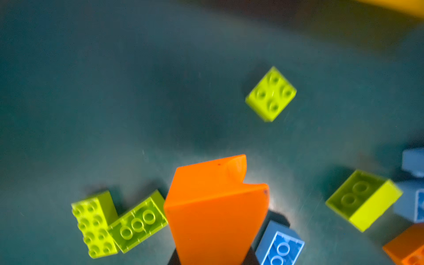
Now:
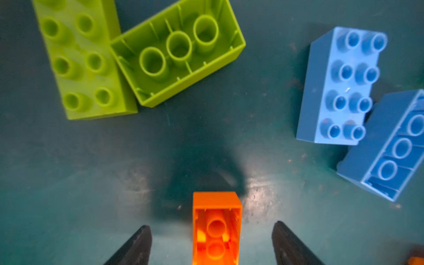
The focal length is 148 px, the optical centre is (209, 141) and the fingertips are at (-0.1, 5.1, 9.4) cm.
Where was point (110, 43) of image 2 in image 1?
[106, 229]
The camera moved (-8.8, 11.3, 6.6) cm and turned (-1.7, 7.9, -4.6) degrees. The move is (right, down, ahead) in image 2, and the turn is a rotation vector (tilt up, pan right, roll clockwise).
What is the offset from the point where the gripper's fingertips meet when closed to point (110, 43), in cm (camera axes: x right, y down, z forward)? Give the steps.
In image 1: (106, 229)
Lens distortion: small, but non-square pixels can throw off triangulation
Depth ≈ 7.6 cm
Right of the camera ≈ -5.1 cm
Down from the camera ≈ -4.7 cm
From the fingertips = (right, down, depth) − fingertips = (-5.1, -4.7, 7.6) − (-0.1, 5.1, 9.4) = (-5.0, -9.8, -1.8) cm
Between the fingers? no
